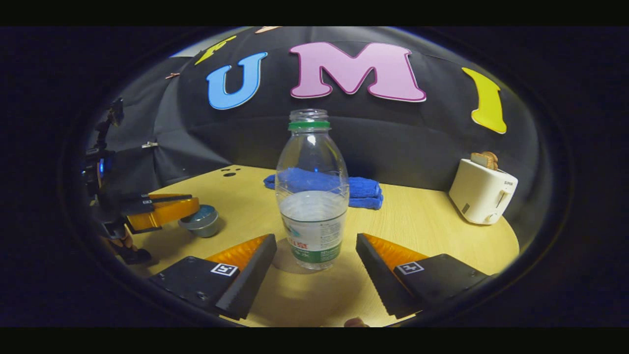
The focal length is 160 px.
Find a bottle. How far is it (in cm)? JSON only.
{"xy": [311, 173], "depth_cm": 12.1}
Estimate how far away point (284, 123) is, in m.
0.46
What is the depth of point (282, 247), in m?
0.23
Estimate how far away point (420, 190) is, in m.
0.43
